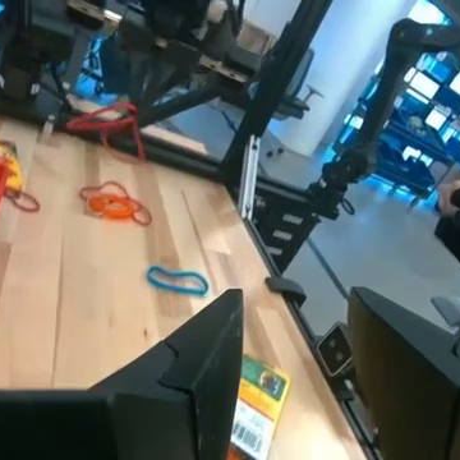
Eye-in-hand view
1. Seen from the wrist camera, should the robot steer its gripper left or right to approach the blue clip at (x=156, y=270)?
left
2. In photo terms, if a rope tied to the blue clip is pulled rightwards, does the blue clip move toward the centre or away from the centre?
toward the centre
